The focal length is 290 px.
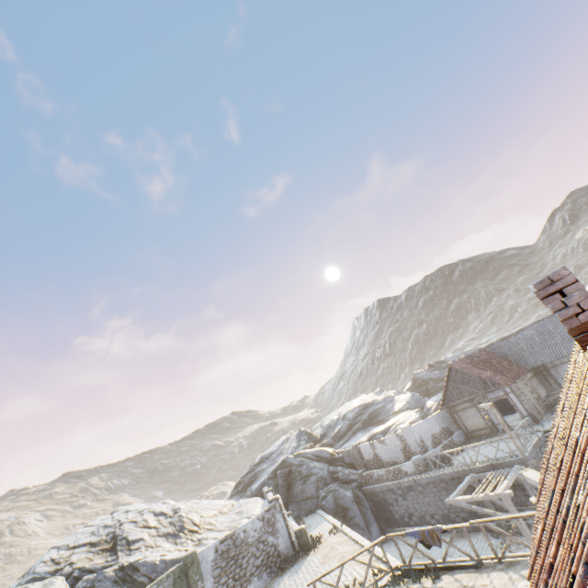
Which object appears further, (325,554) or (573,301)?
(325,554)

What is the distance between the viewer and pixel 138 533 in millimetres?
19938

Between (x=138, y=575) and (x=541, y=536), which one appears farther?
(x=138, y=575)

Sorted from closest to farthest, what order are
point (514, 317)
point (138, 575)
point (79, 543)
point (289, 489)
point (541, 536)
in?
point (541, 536) < point (138, 575) < point (79, 543) < point (289, 489) < point (514, 317)

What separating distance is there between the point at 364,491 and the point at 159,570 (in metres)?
16.7

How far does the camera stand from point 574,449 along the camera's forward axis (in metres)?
3.08

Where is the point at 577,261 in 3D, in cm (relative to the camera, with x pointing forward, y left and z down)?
(7956, -7670, -883)

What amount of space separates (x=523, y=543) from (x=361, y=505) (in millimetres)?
18222

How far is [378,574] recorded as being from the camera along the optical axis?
38.5ft

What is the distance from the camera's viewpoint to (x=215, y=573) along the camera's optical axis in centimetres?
1445

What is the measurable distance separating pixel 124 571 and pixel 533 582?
1946 centimetres

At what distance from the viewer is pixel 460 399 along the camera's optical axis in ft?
80.0

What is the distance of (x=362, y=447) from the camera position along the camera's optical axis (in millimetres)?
26734

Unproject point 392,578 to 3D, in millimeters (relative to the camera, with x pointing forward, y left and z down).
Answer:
(10789, -3624, 10435)

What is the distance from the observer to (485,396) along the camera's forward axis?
75.5 feet

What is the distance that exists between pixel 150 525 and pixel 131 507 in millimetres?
5827

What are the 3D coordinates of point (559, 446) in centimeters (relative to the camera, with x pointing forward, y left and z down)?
(427, -386, 221)

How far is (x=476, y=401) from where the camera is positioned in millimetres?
23734

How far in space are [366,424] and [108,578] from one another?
28.9m

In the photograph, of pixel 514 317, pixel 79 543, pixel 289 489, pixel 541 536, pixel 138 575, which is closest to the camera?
pixel 541 536

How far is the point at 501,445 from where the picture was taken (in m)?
20.0

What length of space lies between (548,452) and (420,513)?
2020 centimetres

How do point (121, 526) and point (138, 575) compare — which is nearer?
point (138, 575)
